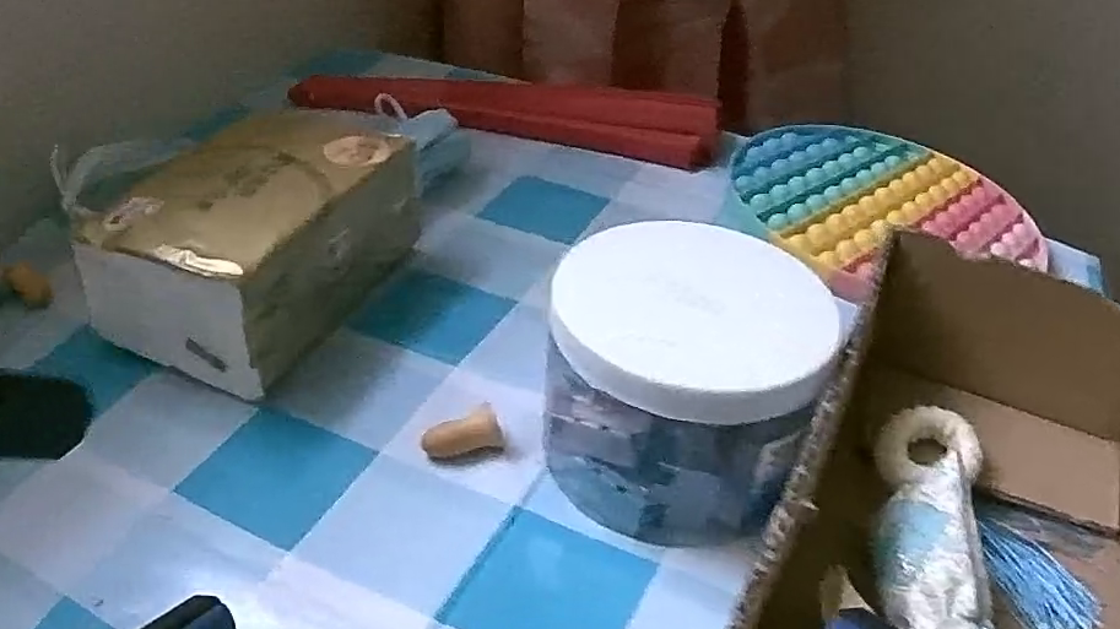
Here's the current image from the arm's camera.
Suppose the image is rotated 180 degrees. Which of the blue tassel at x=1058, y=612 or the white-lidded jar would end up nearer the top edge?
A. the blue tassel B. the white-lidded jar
A. the blue tassel

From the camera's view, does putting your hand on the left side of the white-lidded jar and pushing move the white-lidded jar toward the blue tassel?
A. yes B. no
A. yes

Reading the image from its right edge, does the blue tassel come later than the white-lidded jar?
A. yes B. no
B. no

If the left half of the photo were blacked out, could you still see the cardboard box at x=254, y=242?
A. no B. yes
A. no

